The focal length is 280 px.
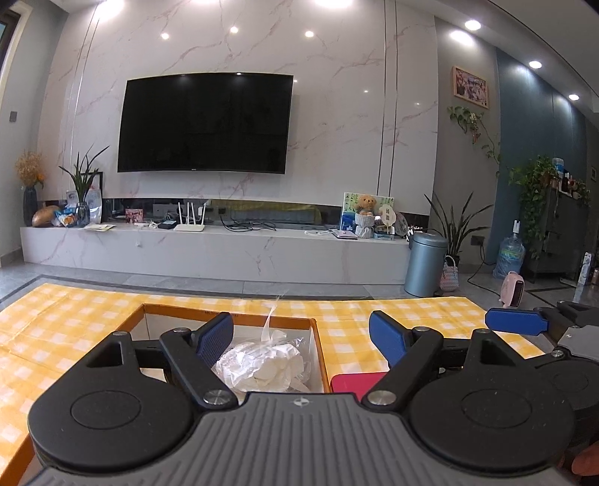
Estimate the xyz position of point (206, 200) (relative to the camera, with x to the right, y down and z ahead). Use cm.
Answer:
(-64.3, -33.9, 183.5)

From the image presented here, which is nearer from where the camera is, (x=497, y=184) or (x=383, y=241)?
(x=383, y=241)

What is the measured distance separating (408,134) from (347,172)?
575 mm

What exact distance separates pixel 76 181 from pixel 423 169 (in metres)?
2.613

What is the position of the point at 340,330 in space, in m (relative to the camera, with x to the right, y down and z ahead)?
(0.072, 0.145, 0.490)

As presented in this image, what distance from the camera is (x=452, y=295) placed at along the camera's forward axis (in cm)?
171.5

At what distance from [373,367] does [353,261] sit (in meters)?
1.426

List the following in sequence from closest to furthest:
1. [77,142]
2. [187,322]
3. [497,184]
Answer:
[187,322]
[77,142]
[497,184]

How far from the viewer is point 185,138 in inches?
63.48

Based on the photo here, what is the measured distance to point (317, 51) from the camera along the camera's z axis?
1.620 metres

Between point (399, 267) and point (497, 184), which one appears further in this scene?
point (497, 184)

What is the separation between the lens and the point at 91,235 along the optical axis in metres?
1.544

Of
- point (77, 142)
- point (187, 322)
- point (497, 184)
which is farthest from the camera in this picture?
point (497, 184)

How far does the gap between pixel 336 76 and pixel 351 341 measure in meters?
1.859

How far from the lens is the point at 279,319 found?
0.306 m

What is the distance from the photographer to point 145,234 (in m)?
1.596

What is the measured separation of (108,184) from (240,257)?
1.208 meters

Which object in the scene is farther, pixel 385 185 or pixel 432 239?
pixel 385 185

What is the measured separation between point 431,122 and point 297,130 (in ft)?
3.483

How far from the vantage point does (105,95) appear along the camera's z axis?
1.516 m

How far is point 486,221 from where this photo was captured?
213.5cm

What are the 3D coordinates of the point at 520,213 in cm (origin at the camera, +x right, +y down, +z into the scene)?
(219.4, -36.5, 214.2)

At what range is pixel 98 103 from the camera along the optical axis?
1.522 m
